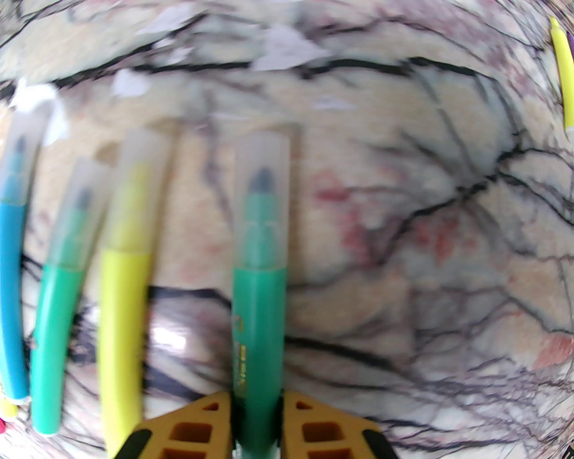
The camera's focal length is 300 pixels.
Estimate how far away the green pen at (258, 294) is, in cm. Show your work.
True span ~ 1.4 cm
Endpoints: (233, 294), (285, 295)
Apparent span = sqrt((285 - 233)**2 + (295 - 294)**2) = 52 px
Depth = focal length * true span / apparent span = 300 * 1.4 / 52 = 8.1 cm
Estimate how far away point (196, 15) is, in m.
0.086
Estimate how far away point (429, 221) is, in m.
0.089
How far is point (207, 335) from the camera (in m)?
0.093
